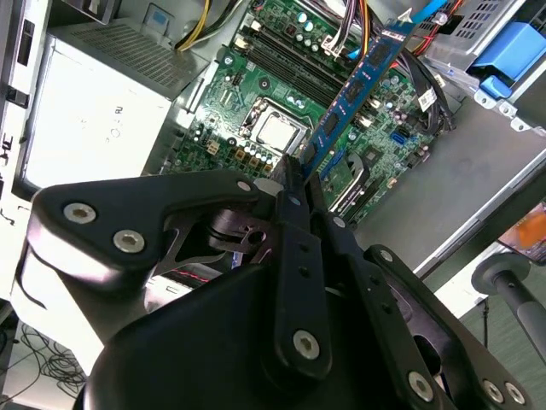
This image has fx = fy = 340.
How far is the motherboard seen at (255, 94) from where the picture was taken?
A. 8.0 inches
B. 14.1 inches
B. 14.1 inches

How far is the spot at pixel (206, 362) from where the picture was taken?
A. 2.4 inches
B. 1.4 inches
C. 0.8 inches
A. 2.4 inches

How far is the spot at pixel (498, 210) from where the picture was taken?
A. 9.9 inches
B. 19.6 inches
A. 9.9 inches

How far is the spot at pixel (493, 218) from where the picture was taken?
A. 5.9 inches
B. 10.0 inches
B. 10.0 inches

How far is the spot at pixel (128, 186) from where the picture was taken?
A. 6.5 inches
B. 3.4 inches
B. 3.4 inches

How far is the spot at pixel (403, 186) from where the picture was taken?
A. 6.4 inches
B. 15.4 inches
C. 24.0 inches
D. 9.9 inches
B. 15.4 inches

